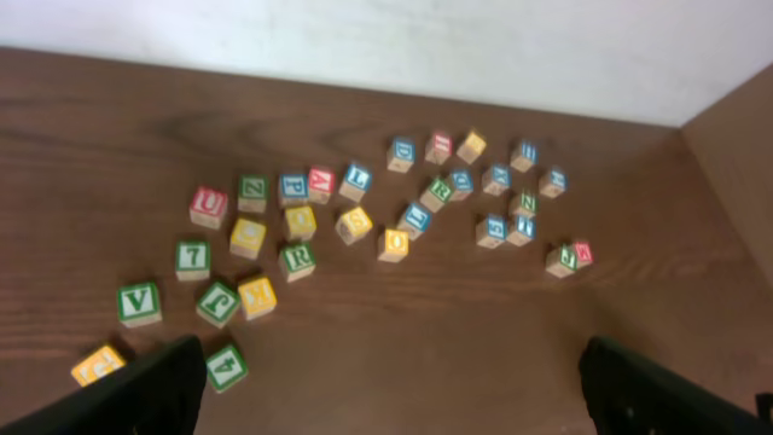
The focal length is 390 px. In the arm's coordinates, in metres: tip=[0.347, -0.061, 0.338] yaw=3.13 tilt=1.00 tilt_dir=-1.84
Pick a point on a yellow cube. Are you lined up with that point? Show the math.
Yellow cube: at (103, 361)
Going straight down, the gripper lands at: (254, 408)
Error right in the image ≈ -0.130 m
Error up in the image ≈ 0.030 m
Image right, in the arm's axes = (cos(yaw), sin(yaw)) = (cos(3.13), sin(3.13)) = (-1.000, 0.012)
Image up, in the arm's axes = (-sin(yaw), cos(yaw)) = (-0.012, -1.000)
Move = error right * image right + error up * image up = -0.130 * (-1.000, 0.012) + 0.030 * (-0.012, -1.000) = (0.130, -0.032) m
Goal = tip + move = (0.347, -0.061) + (0.130, -0.032) = (0.477, -0.093) m
Length of the move = sqrt(0.130^2 + (-0.032)^2) = 0.134 m
Lined up (within 0.02 m)? 0.134 >= 0.02, so no
